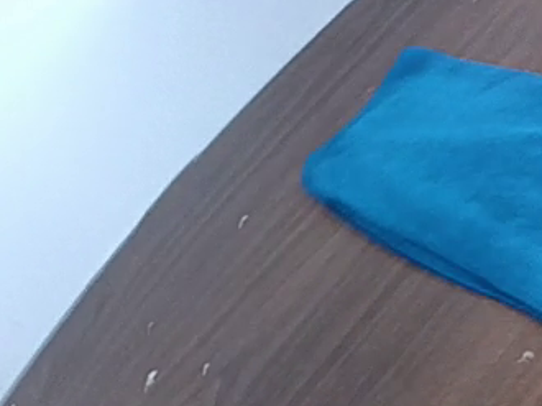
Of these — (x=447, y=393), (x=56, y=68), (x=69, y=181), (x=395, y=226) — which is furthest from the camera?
(x=69, y=181)

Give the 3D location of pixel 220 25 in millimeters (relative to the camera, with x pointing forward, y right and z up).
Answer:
(517, -51, 171)

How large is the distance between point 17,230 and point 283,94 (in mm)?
281

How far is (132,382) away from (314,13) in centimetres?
39.6

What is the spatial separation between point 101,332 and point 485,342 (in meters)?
0.338

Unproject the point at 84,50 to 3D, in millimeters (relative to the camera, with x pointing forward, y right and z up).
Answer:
(467, -168, 137)

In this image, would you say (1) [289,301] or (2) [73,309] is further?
(2) [73,309]

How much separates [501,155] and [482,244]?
60mm

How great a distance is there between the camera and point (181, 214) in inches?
19.58

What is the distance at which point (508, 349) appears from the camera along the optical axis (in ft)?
0.791

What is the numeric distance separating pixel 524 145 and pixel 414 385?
0.149m

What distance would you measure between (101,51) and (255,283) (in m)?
0.258

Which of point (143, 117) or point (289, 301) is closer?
point (289, 301)

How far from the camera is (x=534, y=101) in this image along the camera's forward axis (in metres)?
0.311

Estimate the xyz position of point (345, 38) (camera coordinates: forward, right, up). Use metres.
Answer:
(0.521, 0.069, 0.161)

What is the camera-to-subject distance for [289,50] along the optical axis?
55.8 cm

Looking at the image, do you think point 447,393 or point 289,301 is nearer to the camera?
point 447,393

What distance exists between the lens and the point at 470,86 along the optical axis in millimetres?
354

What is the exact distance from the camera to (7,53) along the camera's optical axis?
1.429 feet

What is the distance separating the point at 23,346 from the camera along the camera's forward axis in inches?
20.34

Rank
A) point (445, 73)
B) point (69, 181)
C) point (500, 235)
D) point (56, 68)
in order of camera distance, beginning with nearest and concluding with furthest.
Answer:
point (500, 235) → point (445, 73) → point (56, 68) → point (69, 181)

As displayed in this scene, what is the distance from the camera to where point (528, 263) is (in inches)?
9.83

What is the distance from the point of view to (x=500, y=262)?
0.261 metres
